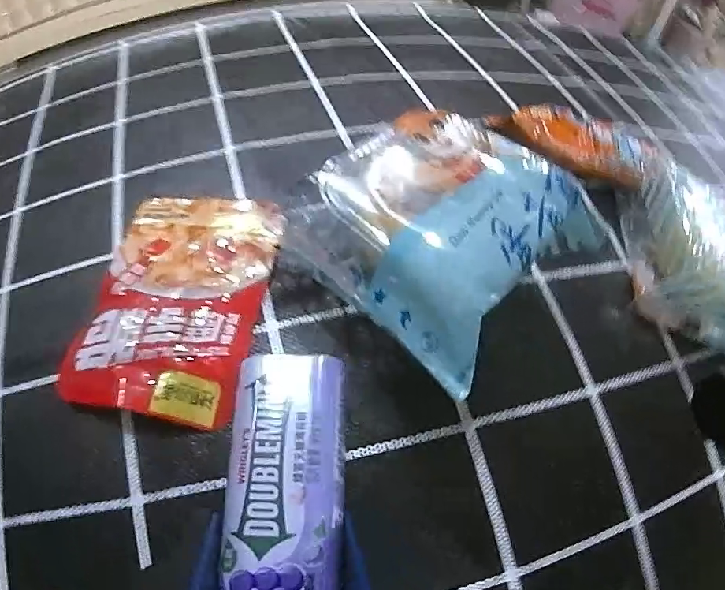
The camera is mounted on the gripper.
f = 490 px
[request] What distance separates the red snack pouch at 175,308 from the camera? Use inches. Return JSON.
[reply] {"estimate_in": 5.4}
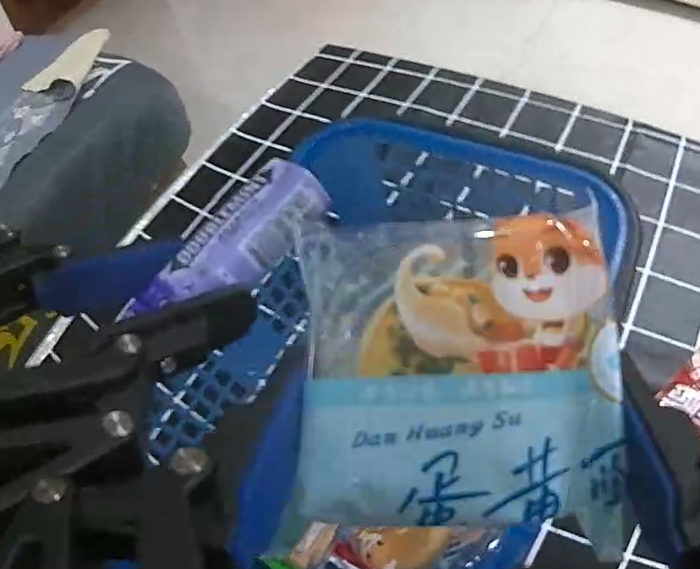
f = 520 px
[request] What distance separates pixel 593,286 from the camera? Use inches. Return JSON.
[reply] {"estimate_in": 3.9}
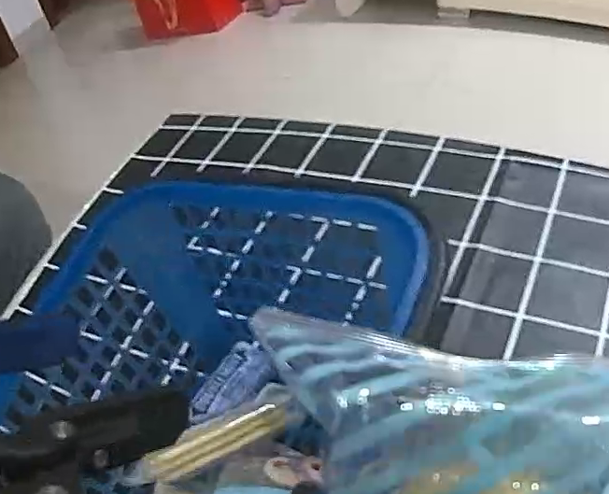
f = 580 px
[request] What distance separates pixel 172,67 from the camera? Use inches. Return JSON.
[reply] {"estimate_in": 69.7}
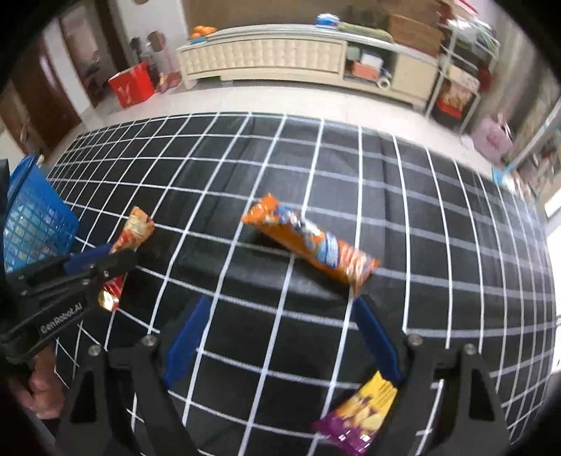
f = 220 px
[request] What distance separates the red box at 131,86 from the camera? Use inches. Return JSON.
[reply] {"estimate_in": 43.6}
